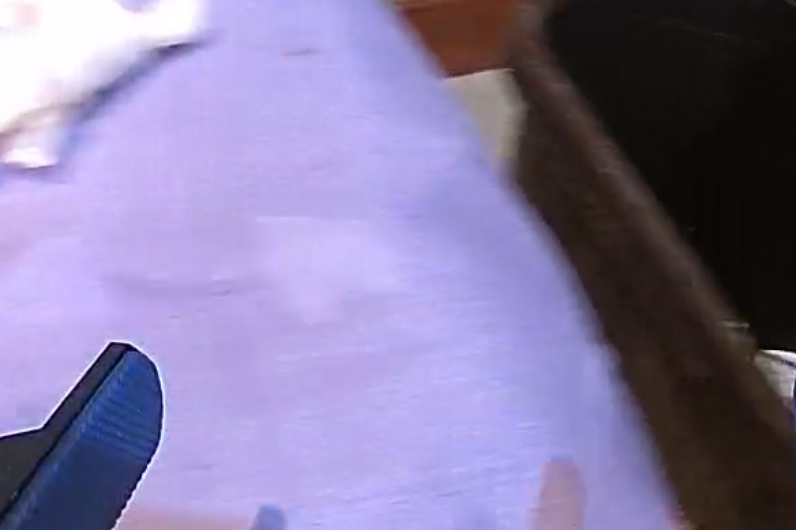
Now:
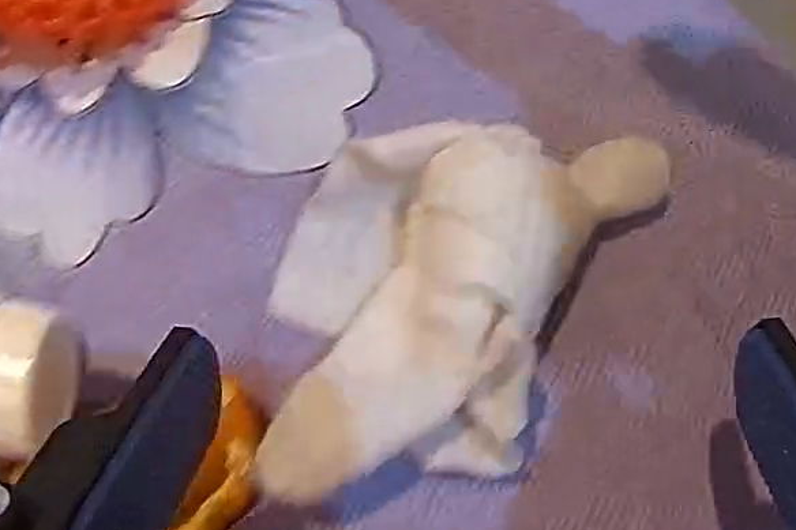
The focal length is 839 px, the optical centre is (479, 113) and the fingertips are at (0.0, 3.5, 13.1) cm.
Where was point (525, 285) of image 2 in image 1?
[75, 72]
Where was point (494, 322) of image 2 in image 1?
[48, 87]
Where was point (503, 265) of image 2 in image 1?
[63, 58]
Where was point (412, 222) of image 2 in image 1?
[25, 32]
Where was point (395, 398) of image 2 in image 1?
out of view
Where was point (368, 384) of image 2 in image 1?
out of view
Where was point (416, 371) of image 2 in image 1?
out of view
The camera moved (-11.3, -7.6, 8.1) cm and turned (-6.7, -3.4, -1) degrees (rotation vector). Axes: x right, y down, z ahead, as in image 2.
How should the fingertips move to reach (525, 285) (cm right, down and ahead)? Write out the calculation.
In image 1: (75, 72)
Lens distortion: too large to triangulate
Depth ≈ 15.1 cm
Right of the camera = (x - centre x) · depth / focal length = (525 - 479) · 15.1 / 839 = 0.8 cm
Down from the camera = (y - centre y) · depth / focal length = (285 - 113) · 15.1 / 839 = 3.1 cm
From the fingertips = (right, down, depth) - fingertips = (0.8, 3.1, 15.1) - (0.0, 3.5, 13.1) = (0.8, -0.4, 2.0) cm
Between the fingers? no
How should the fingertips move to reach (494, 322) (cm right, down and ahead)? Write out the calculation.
In image 1: (48, 87)
Lens distortion: too large to triangulate
Depth ≈ 14.5 cm
Right of the camera = (x - centre x) · depth / focal length = (494 - 479) · 14.5 / 839 = 0.3 cm
Down from the camera = (y - centre y) · depth / focal length = (322 - 113) · 14.5 / 839 = 3.6 cm
From the fingertips = (right, down, depth) - fingertips = (0.3, 3.6, 14.5) - (0.0, 3.5, 13.1) = (0.3, 0.1, 1.4) cm
Between the fingers? maybe
